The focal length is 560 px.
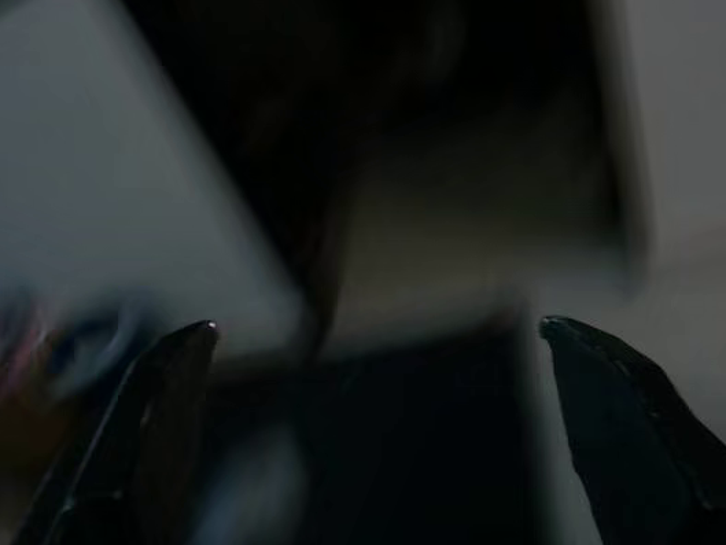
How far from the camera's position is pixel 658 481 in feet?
0.25

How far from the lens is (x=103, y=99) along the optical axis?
32.83 inches

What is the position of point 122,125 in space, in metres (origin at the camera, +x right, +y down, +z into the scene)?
(-0.373, -0.228, 0.850)

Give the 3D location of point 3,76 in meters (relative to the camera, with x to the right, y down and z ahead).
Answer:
(-0.543, -0.296, 0.815)

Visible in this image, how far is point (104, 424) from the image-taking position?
0.241 ft

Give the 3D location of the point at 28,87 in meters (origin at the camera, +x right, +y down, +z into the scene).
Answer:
(-0.508, -0.281, 0.822)

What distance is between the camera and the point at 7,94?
0.82 m

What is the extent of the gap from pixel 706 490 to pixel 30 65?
97.5 cm

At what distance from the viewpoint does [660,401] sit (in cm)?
8.0

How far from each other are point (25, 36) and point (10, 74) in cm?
6.3

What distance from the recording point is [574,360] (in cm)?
10.3

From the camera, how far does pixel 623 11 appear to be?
2.900ft

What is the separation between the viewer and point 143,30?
81.1cm

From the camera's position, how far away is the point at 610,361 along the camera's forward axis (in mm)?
90

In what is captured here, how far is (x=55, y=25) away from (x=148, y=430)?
916 millimetres
